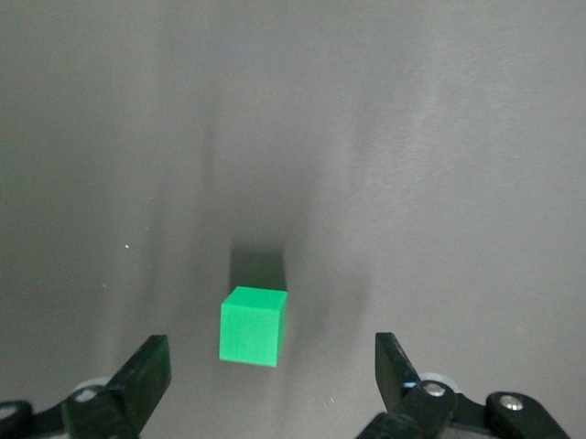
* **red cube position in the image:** Not in frame
